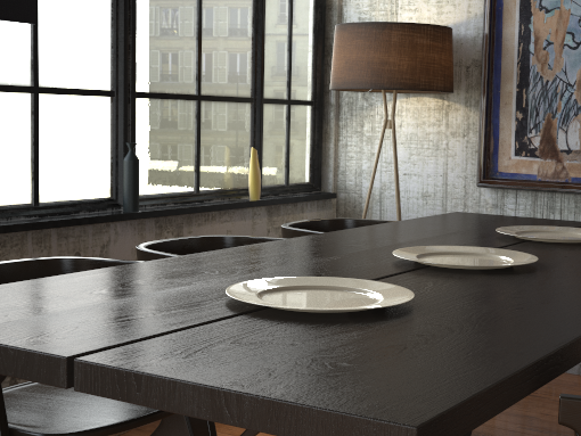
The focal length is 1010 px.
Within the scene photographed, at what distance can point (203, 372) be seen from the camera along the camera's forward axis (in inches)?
79.4

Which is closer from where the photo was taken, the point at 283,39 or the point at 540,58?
the point at 540,58

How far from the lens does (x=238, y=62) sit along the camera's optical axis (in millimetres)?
6035

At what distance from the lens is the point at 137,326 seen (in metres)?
2.45

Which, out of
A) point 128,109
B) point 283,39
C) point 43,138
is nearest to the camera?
point 43,138

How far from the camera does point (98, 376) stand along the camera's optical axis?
6.83ft

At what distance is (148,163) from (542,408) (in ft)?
8.11

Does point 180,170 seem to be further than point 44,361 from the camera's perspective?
Yes

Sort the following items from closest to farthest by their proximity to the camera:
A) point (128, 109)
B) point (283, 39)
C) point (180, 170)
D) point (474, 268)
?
point (474, 268), point (128, 109), point (180, 170), point (283, 39)

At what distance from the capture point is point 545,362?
86.8 inches

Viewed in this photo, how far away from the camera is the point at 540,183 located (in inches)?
233

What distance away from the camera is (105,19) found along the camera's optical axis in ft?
16.7

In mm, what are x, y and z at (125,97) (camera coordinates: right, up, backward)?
(-835, 615, -5210)

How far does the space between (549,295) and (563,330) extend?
20.2 inches

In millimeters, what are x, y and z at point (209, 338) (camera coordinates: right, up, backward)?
(-185, -276, -2322)

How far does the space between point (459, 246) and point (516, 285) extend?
2.48 ft

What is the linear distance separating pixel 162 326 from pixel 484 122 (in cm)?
402

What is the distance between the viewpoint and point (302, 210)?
6.55 meters

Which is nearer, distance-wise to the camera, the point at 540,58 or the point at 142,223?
the point at 142,223

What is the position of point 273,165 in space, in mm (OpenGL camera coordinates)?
(-102, 332, -6421)

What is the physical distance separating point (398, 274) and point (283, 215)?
3042 millimetres

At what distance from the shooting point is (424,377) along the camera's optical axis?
2.00 metres

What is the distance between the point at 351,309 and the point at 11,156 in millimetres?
2585
